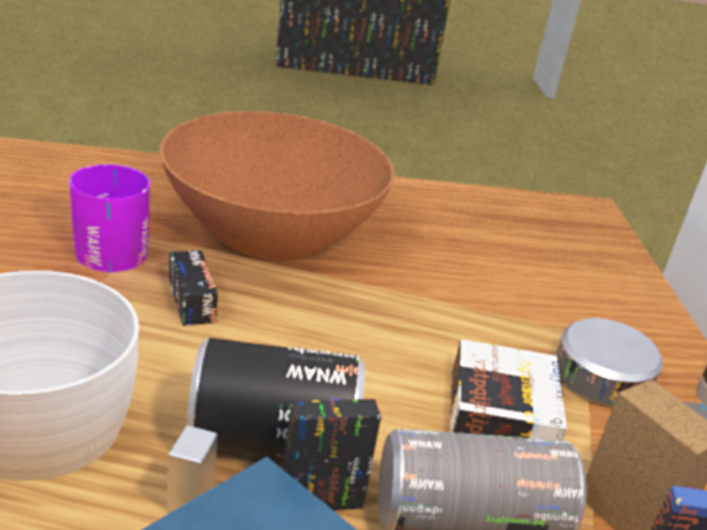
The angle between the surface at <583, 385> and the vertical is 0 degrees.
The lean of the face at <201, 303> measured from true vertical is 0 degrees.
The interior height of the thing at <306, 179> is 7.9 centimetres.
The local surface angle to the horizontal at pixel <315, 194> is 47 degrees.
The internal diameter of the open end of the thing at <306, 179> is 20.7 centimetres.
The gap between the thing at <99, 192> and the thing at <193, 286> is 3.3 centimetres.
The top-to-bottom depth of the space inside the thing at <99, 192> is 6.7 centimetres.
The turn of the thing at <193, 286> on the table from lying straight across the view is 71 degrees.
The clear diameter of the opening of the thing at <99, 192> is 6.1 centimetres.
